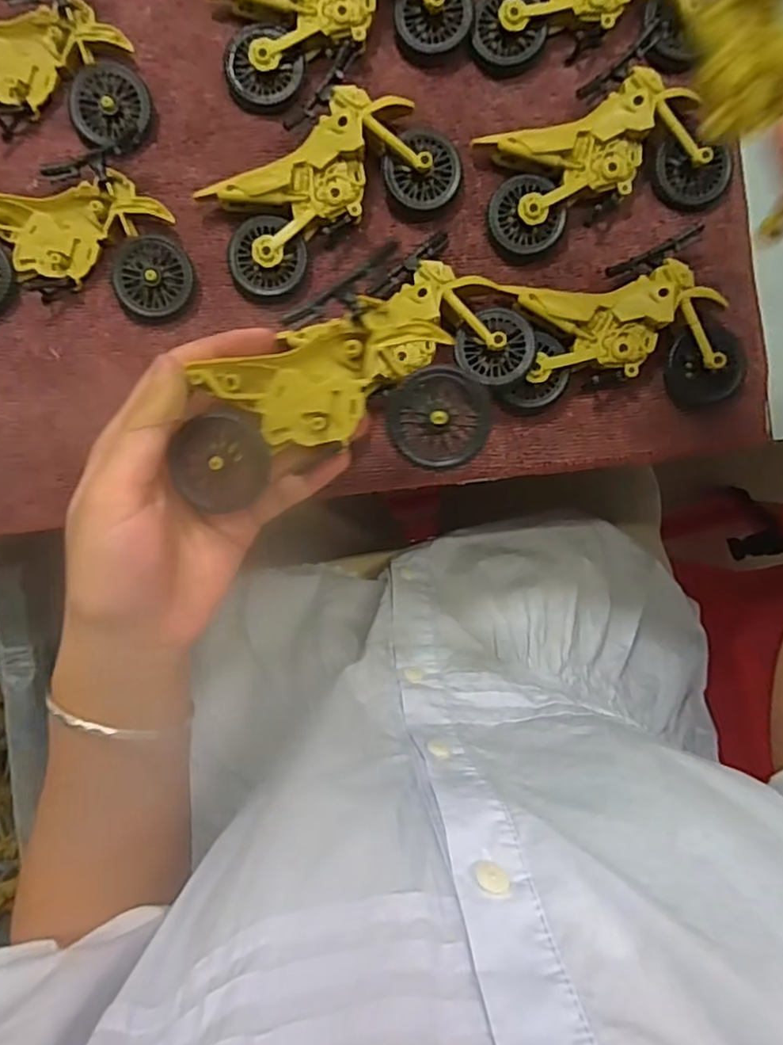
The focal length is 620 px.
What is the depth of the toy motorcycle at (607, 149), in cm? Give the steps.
Endpoints: (513, 215), (691, 136)
Real size ≈ 9.3 cm
Size in the image = sqrt((691 - 513)^2 + (215 - 136)^2) = 195 px
Distance from the camera = focal length * real size / size in the image = 620 * 9.3 / 195 = 29.6 cm
